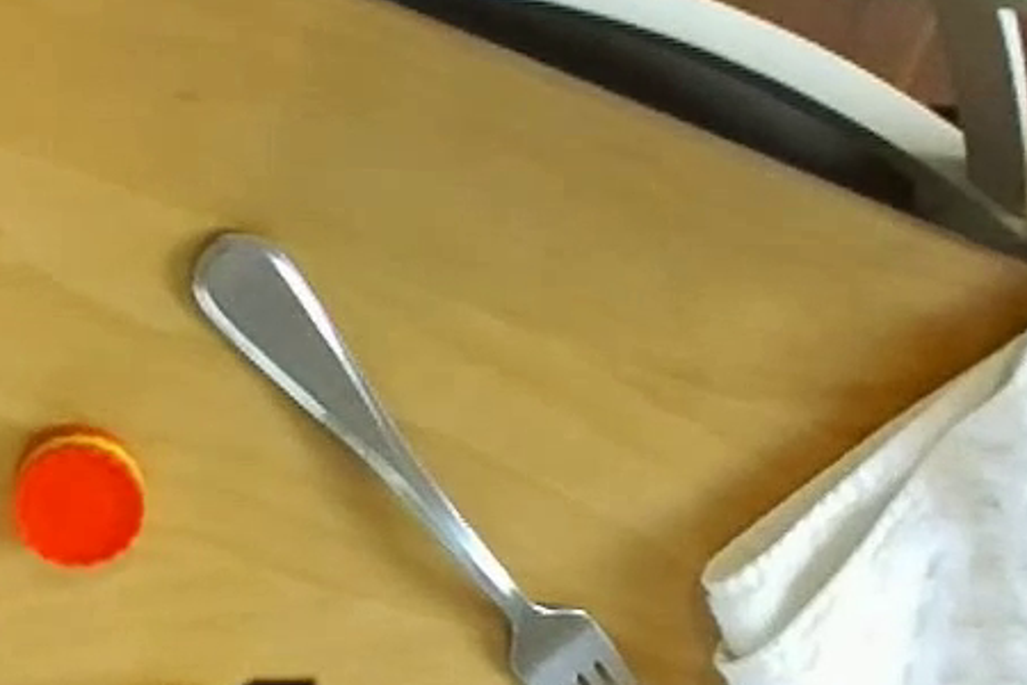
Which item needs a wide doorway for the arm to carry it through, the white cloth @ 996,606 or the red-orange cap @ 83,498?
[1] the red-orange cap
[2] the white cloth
2
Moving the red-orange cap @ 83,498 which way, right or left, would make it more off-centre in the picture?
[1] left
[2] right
1
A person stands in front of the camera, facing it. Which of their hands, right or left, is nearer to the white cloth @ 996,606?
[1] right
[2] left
2
